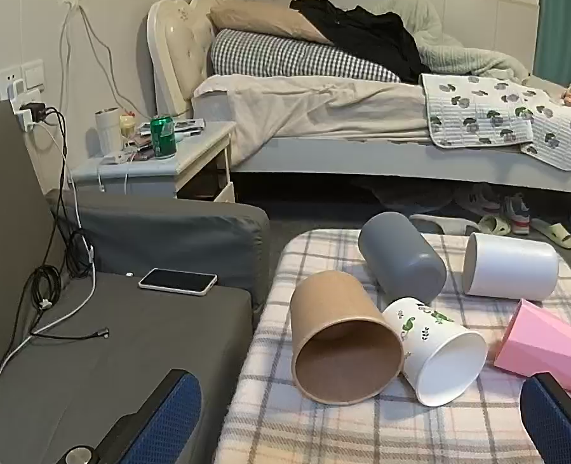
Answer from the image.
Q1. Say which is more distant from the camera: the spot at column 118, row 373 or the spot at column 180, row 236. Tell me briefly.
A1. The spot at column 180, row 236 is deeper.

Q2. Find the distance between the spot at column 185, row 45 and the spot at column 555, row 368. Use centimeters. Tell me briefly.
A2. Around 161.0 centimetres, point to point.

Q3. When you look at this photo, can you tell me which of the two, the spot at column 555, row 368 or the spot at column 202, row 2, is positioned farther away from the camera that took it? Tell me briefly.
A3. I'd go with the spot at column 202, row 2.

Q4. Is the spot at column 192, row 2 at a shallower depth than the spot at column 566, row 341? Answer yes or no.
A4. no

Q5. depth of the spot at column 185, row 45
Use centimeters. Tell me briefly.
A5. I'd estimate 144.2 centimetres.

Q6. How far apart, point to point, are the spot at column 202, row 2 and the spot at column 118, row 373 in centimeters? Tell me briefly.
A6. They're about 167.1 centimetres apart.

